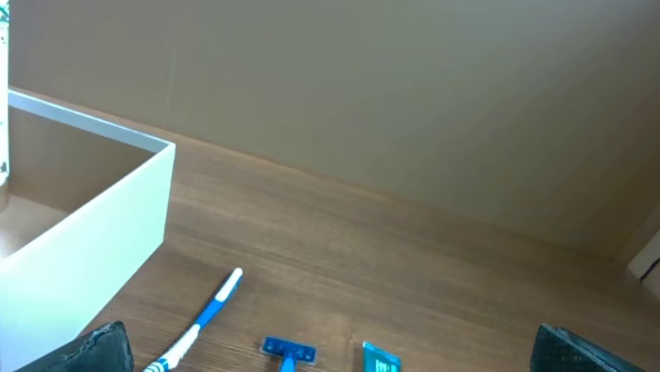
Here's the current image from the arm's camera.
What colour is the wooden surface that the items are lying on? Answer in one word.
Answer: Brown
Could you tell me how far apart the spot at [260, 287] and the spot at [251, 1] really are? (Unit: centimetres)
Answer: ~36.1 cm.
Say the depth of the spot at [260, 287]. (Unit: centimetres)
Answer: ~37.8 cm.
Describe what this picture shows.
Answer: A wooden surface holds an open box, a toothbrush, a razor and a small packet partly in view, with dark gripper fingers at the bottom edges.
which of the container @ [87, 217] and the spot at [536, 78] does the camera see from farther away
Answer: The spot at [536, 78].
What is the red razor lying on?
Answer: The razor is blue, not red; it's on a wooden surface.
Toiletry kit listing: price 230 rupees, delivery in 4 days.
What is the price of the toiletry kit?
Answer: The toiletry kit costs 230 rupees.
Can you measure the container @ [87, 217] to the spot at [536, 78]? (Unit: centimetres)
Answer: ~54.7 cm.
